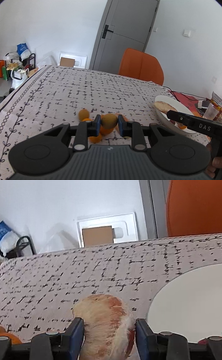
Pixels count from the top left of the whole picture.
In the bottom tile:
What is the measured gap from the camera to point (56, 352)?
0.300ft

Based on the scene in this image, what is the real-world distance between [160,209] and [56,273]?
135.6cm

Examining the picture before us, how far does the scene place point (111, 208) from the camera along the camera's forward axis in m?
1.724

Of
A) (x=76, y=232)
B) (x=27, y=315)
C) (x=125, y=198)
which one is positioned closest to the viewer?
(x=27, y=315)

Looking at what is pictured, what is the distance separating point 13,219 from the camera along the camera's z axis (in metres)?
1.922

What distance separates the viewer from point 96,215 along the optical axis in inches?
69.83

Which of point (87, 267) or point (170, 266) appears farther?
point (87, 267)

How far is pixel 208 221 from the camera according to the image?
0.682m

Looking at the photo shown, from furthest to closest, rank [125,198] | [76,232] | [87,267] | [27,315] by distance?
[76,232]
[125,198]
[87,267]
[27,315]

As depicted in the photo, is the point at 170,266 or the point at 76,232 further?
the point at 76,232

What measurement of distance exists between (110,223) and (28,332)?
1.529m

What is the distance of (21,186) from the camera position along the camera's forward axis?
176.6 cm

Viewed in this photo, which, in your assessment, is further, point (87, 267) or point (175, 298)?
point (87, 267)

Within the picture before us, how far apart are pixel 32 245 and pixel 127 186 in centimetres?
98.1

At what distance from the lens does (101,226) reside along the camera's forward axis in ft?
5.766

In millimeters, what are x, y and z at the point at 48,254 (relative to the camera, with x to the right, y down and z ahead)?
(-160, -41, 582)

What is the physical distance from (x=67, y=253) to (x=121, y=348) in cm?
46.0

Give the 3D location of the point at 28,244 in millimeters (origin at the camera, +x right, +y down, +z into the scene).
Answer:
(-723, -220, 1947)

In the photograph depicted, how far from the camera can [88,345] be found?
0.403ft

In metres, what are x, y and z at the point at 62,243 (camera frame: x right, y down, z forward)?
(-0.373, -0.201, 1.736)

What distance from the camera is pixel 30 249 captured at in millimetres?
1970

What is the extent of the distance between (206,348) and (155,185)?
5.403 ft

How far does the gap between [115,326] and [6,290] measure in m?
0.371
